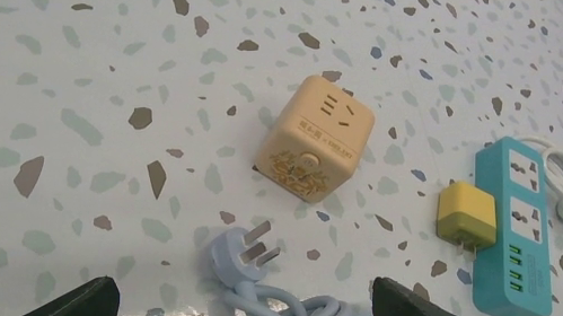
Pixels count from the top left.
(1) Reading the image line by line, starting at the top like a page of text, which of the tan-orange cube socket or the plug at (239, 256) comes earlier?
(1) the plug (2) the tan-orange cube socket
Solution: 2
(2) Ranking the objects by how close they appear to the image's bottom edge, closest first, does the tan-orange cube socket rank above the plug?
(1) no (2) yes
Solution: 1
